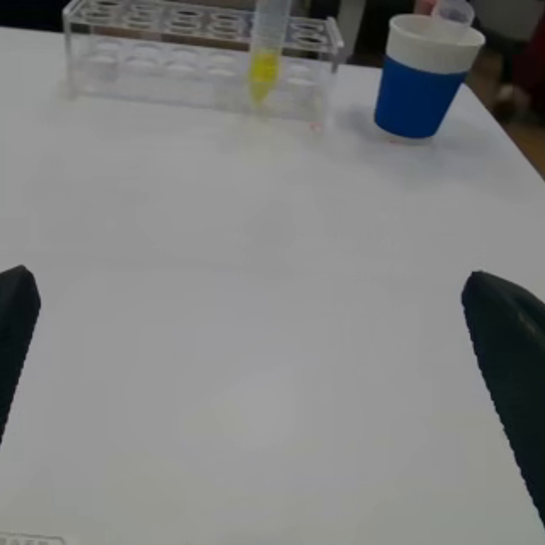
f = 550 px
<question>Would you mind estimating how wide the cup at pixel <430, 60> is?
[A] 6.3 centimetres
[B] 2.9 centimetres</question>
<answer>A</answer>
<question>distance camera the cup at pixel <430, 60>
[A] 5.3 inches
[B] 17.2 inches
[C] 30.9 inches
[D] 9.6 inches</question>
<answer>B</answer>
